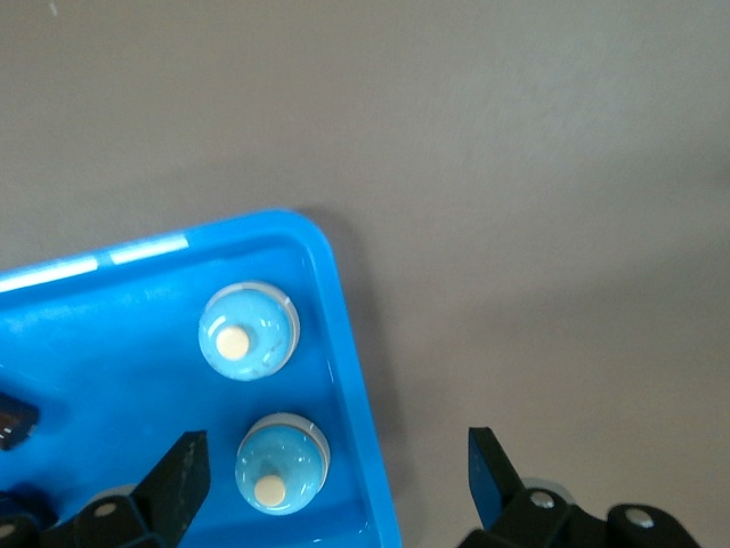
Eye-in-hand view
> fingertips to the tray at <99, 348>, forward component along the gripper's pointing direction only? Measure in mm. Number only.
145
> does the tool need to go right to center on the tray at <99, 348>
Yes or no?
No
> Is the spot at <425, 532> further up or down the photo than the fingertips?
Down
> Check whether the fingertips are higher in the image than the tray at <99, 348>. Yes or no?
No
